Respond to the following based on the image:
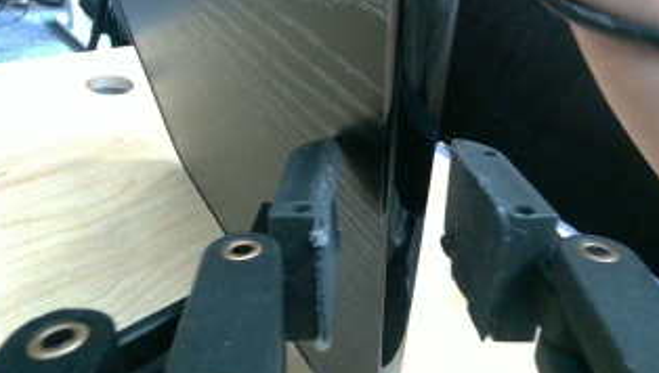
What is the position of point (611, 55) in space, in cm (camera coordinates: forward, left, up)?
(22.0, -14.3, 6.6)

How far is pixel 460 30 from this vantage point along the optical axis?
1258mm

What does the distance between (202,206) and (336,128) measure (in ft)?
0.978

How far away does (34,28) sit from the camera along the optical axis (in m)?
1.793

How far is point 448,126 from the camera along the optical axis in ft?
4.514

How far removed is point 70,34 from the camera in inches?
68.25

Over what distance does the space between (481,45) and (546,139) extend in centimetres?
31.3

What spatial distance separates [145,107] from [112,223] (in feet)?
0.581

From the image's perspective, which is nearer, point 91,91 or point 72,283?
point 72,283

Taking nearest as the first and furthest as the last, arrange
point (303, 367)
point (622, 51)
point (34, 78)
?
point (622, 51), point (303, 367), point (34, 78)

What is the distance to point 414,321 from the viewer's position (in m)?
0.345

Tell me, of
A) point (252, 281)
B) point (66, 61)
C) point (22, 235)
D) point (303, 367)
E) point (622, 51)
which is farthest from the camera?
point (66, 61)

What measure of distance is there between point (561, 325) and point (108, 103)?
508mm

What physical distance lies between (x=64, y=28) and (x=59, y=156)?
1.690 meters

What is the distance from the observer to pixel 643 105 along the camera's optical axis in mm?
216

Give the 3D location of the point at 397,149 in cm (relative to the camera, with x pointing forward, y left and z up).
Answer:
(9.6, -1.5, 0.8)

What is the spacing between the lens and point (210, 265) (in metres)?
0.069

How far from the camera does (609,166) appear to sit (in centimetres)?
109.7

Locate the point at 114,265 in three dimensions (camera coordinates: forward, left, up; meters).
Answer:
(0.331, 0.151, -0.055)

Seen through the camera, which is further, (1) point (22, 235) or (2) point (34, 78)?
(2) point (34, 78)

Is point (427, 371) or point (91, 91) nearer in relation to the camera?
point (427, 371)

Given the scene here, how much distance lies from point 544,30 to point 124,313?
115.0cm

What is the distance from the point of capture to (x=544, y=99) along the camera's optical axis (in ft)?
3.768
